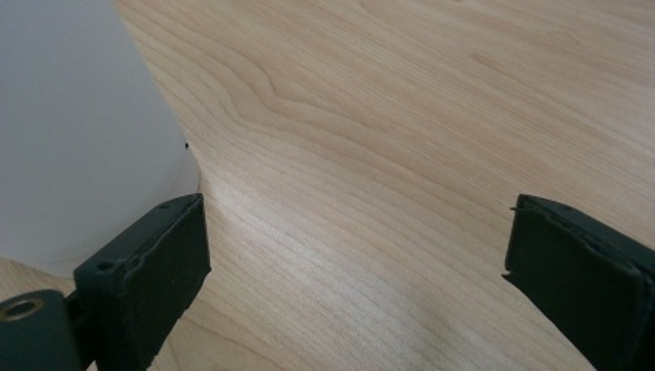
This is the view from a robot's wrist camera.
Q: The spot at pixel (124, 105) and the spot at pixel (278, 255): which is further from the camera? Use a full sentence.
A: Seen from the camera, of the spot at pixel (124, 105) and the spot at pixel (278, 255) the further one is the spot at pixel (278, 255).
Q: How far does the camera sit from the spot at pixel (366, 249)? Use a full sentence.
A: The scene depth at the spot at pixel (366, 249) is 14.4 cm.
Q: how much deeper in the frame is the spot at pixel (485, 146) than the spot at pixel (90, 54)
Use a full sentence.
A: Along the viewing axis, the spot at pixel (485, 146) lies beyond the spot at pixel (90, 54) by 7.9 cm.
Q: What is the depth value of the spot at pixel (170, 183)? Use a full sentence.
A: The spot at pixel (170, 183) sits 12.8 cm from the camera.
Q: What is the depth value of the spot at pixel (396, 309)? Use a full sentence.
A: The spot at pixel (396, 309) lies at roughly 13.1 cm from the camera.
